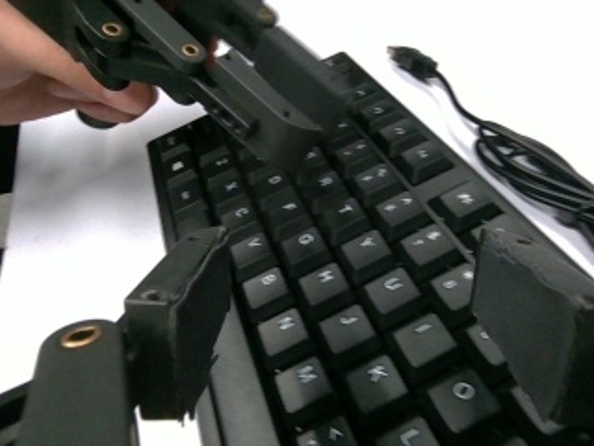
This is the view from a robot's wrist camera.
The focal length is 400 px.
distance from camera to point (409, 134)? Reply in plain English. Close to 6.8 inches.
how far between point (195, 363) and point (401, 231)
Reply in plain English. Approximately 3.7 inches.
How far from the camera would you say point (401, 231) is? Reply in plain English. Approximately 5.8 inches.
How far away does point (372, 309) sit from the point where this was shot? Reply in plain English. It's about 5.2 inches away.
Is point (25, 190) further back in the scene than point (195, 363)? yep
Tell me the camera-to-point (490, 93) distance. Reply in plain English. 8.3 inches.
